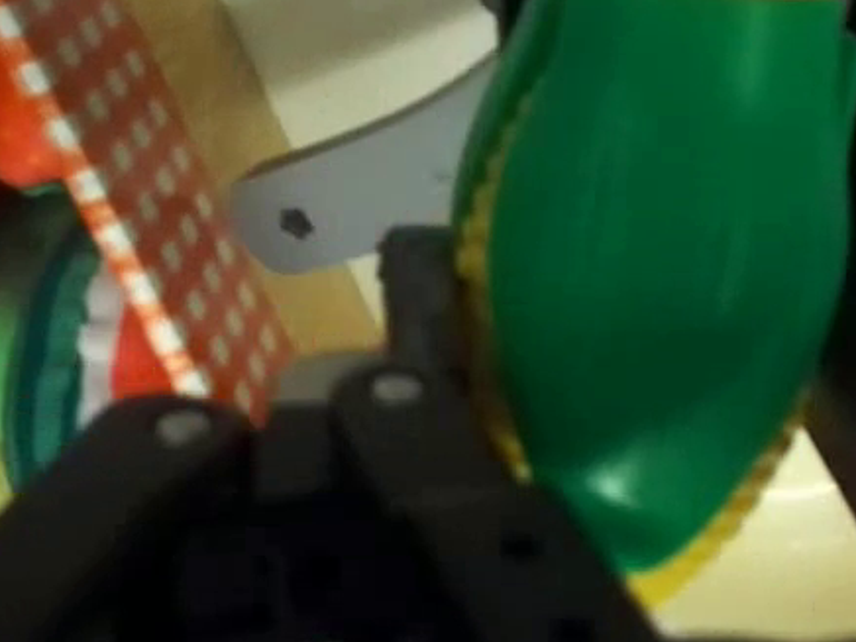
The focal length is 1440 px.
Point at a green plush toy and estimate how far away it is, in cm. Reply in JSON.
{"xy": [676, 211], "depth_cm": 13.1}
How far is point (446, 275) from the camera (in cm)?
15.0
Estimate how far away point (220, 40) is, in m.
0.329
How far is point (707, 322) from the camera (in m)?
0.132
